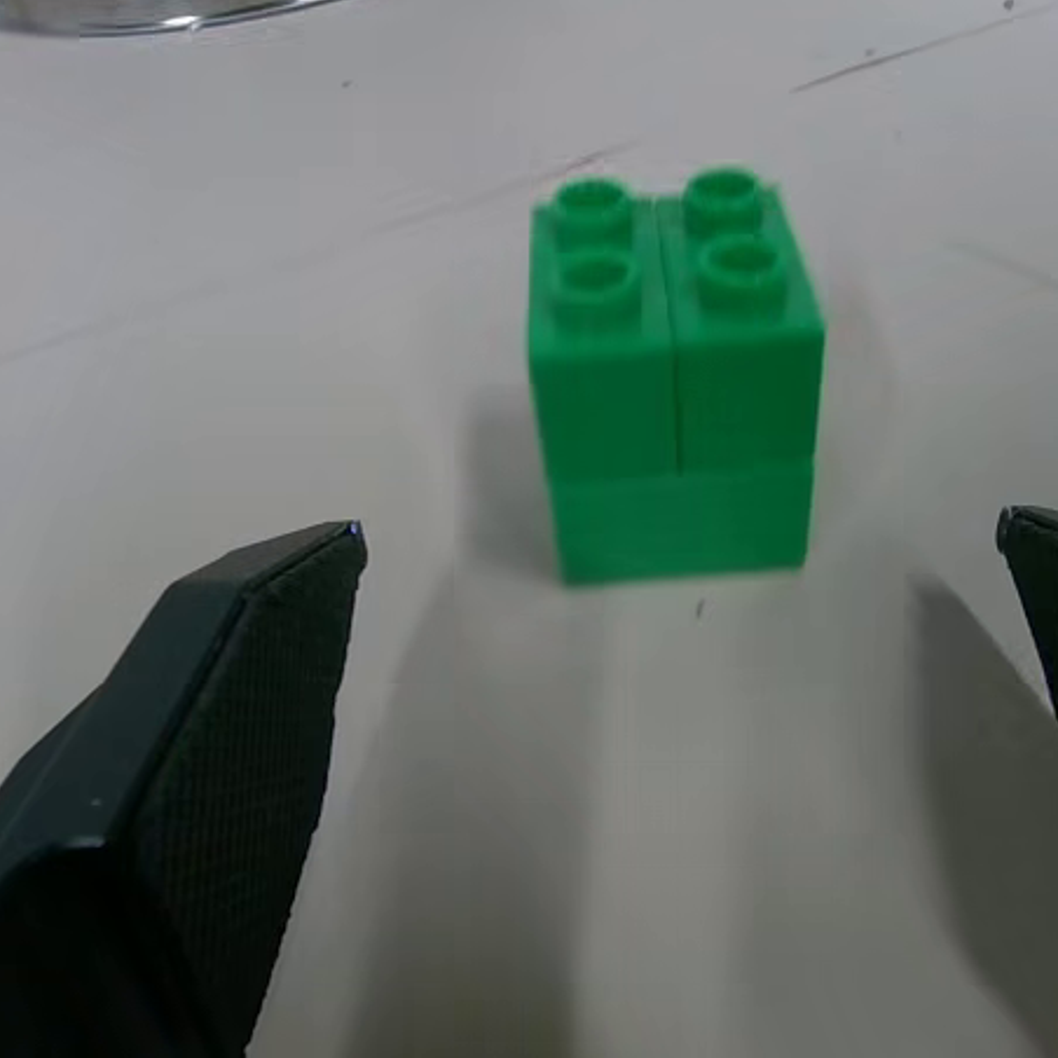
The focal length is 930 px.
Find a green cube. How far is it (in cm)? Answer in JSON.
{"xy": [600, 319], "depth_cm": 9.4}
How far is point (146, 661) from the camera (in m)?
0.066
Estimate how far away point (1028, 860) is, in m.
0.090
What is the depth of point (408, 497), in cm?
13.3
